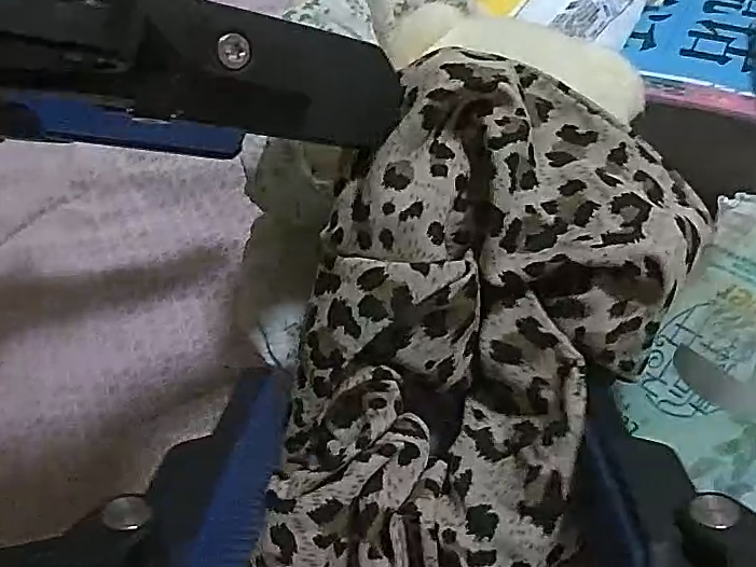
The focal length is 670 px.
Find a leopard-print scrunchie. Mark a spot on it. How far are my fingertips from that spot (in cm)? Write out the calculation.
Where the fingertips would meet: pixel (433, 393), depth ≈ 12.9 cm
Leopard-print scrunchie: pixel (471, 334), depth ≈ 10.9 cm
Ahead = object depth − fingertip depth = 10.9 − 12.9 = -2.0 cm
Right of the fingertips ≈ 0.6 cm
Down from the fingertips ≈ -1.6 cm
Distance = √(ahead² + right² + down²) = √((-2.0)² + 0.6² + (-1.6)²) = 2.6 cm
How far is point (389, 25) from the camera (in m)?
0.139
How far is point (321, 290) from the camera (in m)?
0.113
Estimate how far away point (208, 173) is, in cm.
21.6
